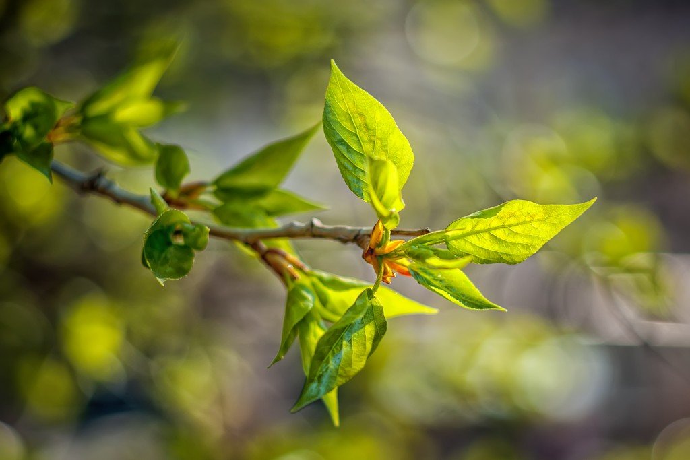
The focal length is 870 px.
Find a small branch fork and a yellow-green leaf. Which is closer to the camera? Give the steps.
Small branch fork: at (222, 233), depth ≈ 26.3 cm
Yellow-green leaf: at (362, 135), depth ≈ 23.3 cm
Compare the depths: 23.3 < 26.3
Closer to the camera: yellow-green leaf
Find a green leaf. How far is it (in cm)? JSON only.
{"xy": [510, 230], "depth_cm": 23.1}
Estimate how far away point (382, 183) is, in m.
0.23
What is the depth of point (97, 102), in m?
0.32
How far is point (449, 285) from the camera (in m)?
0.23
